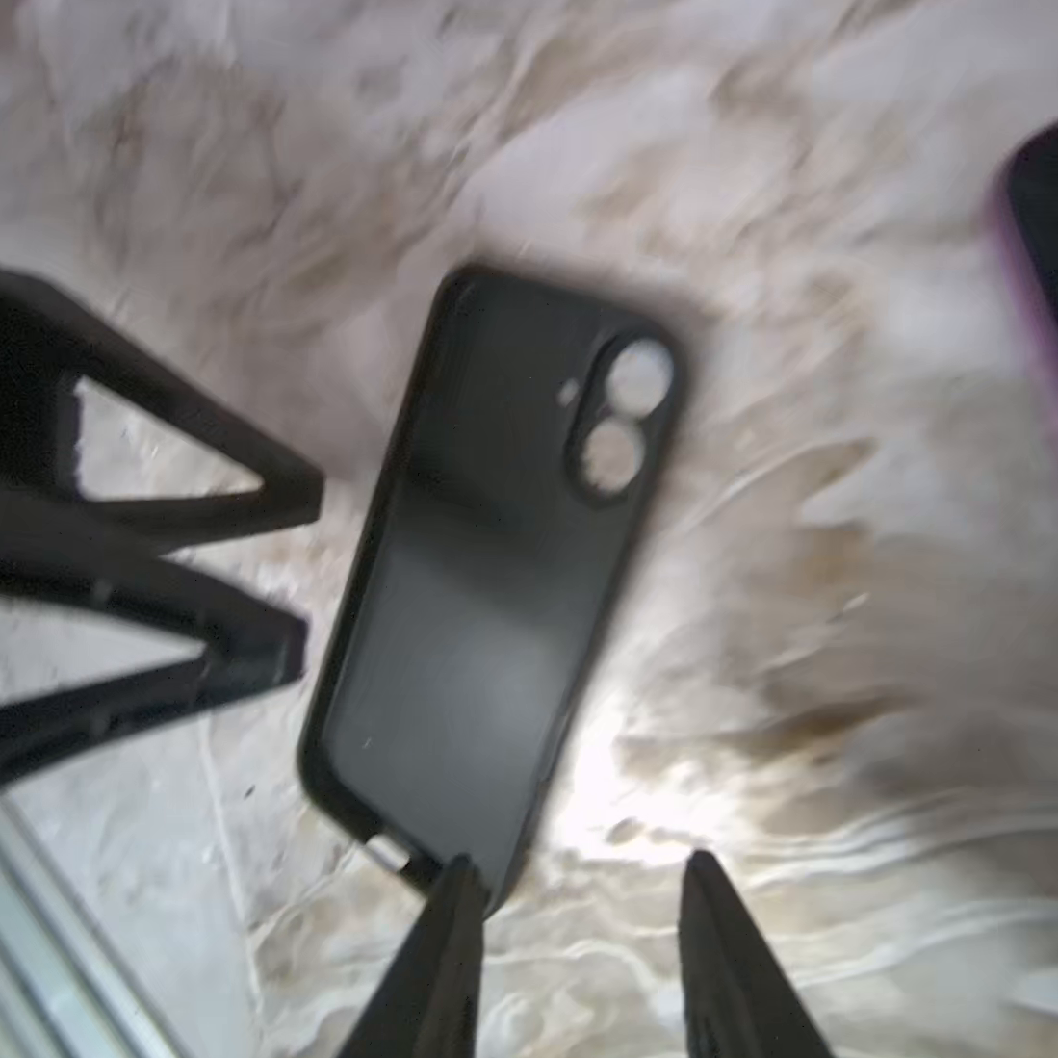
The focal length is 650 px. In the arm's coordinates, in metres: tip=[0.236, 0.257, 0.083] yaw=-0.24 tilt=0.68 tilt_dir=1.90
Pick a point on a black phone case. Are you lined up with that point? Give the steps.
Black phone case: pixel (491, 561)
Spot straight below the gripper: (685, 775)
Error right in the image ≈ -0.051 m
Error up in the image ≈ 0.047 m
Image right, in the arm's axes = (cos(yaw), sin(yaw)) = (cos(-0.24), sin(-0.24)) = (0.971, -0.238)
Image up, in the arm's axes = (-sin(yaw), cos(yaw)) = (0.238, 0.971)
Move = error right × image right + error up × image up = -0.051 × (0.971, -0.238) + 0.047 × (0.238, 0.971) = (-0.038, 0.058) m
New position = tip + move = (0.236, 0.257) + (-0.038, 0.058) = (0.198, 0.315) m
Distance to move = √((-0.038)² + 0.058²) = 0.069 m
Lined up (within 0.02 m)? 0.069 ≥ 0.02, so no
